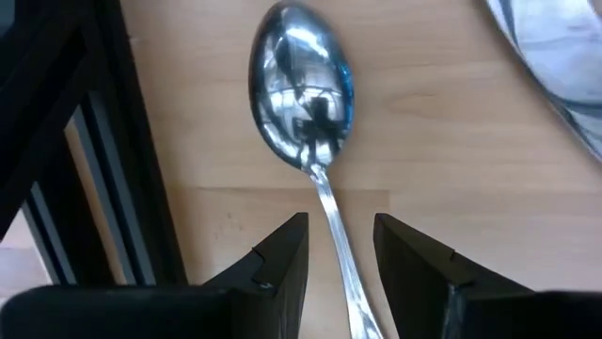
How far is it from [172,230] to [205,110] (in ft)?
0.236

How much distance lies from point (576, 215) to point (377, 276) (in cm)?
8.1

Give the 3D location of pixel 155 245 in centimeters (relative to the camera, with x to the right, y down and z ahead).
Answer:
(-7.9, 3.9, 16.1)

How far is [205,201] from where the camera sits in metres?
0.157

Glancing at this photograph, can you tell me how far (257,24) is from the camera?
11.9 cm

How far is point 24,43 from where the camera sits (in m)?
0.107

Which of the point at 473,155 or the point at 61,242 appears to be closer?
the point at 473,155

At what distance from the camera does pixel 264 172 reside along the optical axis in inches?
5.58

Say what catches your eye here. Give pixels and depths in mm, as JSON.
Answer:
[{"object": "spoon", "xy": [301, 89], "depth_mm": 114}, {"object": "black frame rail", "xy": [114, 141], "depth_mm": 138}]

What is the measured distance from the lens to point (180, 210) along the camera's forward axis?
16.4 centimetres

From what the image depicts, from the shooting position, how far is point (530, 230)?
0.118 metres

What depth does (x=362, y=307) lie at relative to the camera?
0.149 m

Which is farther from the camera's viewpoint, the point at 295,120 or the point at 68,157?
the point at 68,157

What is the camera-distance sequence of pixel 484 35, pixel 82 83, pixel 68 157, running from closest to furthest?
pixel 484 35
pixel 82 83
pixel 68 157

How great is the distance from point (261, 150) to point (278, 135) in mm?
19

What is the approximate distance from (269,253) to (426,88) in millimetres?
82

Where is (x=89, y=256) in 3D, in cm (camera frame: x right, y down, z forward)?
(-12.7, 5.0, 17.8)

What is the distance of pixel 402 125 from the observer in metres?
0.117
